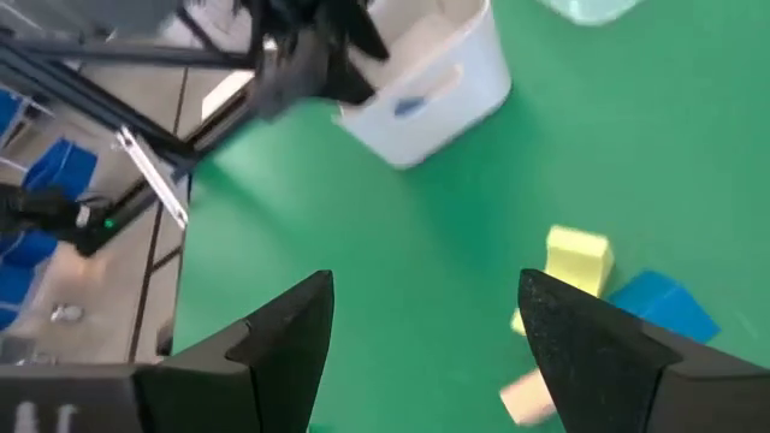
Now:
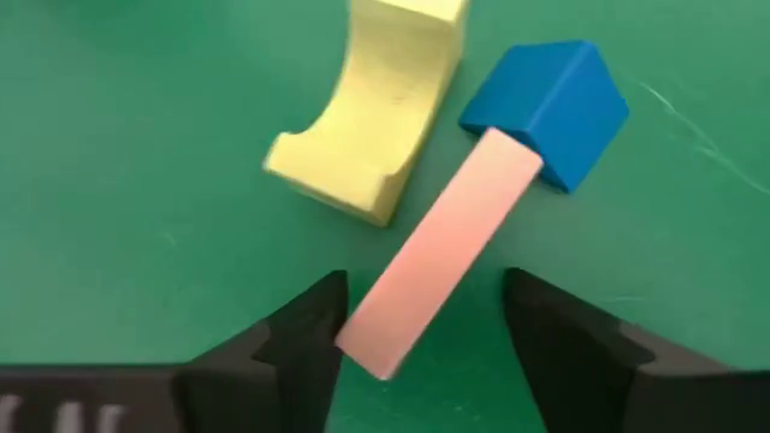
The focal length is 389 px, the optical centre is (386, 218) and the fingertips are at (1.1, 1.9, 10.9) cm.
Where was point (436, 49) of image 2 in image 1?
[593, 267]
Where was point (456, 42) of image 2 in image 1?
[604, 267]
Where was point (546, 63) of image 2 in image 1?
[656, 288]
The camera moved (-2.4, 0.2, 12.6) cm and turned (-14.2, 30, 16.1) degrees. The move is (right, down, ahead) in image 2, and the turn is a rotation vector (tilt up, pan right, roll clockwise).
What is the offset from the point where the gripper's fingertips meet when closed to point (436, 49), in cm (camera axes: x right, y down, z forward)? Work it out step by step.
Match in image 1: (593, 267)
Lens distortion: small
Corrected for the turn = (593, 267) rotated by (14.2, -30, -16.1) degrees = (367, 143)
Shift in y = 143 − 49 = 94 px
Pixels from centre = 143 − 218 = -75 px
Depth = (focal length × move down − pixels from centre × move ahead) / shift = (389 × 0.2 − (-75) × 12.6) / 94 = (77.8 − (-945)) / 94 = 1022.8 / 94 = 10.9 cm
Right of the camera = (x − centre x) × depth / focal length = (436 − 386) × 10.9 / 389 = 1.4 cm
Down from the camera = (y − centre y) × depth / focal length = (49 − 218) × 10.9 / 389 = -4.7 cm
From the fingertips = (right, down, depth) − fingertips = (1.4, -4.7, 10.9) − (1.1, 1.9, 10.9) = (0.3, -6.6, 0.0) cm
Would the fingertips close on that exact spot? no
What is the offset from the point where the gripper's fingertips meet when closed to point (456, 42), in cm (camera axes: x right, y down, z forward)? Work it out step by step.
Match in image 1: (604, 267)
Lens distortion: small
Corrected for the turn = (604, 267) rotated by (14.2, -30, -16.1) degrees = (375, 141)
Shift in y = 141 − 42 = 99 px
Pixels from centre = 141 − 218 = -77 px
Depth = (focal length × move down − pixels from centre × move ahead) / shift = (389 × 0.2 − (-77) × 12.6) / 99 = (77.8 − (-970.2)) / 99 = 1048 / 99 = 10.6 cm
Right of the camera = (x − centre x) × depth / focal length = (456 − 386) × 10.6 / 389 = 1.9 cm
Down from the camera = (y − centre y) × depth / focal length = (42 − 218) × 10.6 / 389 = -4.8 cm
From the fingertips = (right, down, depth) − fingertips = (1.9, -4.8, 10.6) − (1.1, 1.9, 10.9) = (0.8, -6.7, -0.3) cm
Would the fingertips close on that exact spot? no
